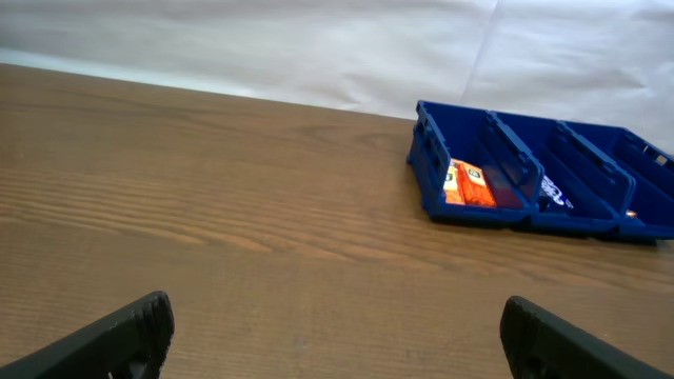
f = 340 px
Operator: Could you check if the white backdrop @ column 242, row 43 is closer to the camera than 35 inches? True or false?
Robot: true
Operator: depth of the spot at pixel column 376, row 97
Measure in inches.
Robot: about 23.0 inches
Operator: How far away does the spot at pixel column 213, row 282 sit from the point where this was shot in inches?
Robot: about 11.0 inches
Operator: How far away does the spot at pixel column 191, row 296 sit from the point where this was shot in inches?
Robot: about 10.5 inches
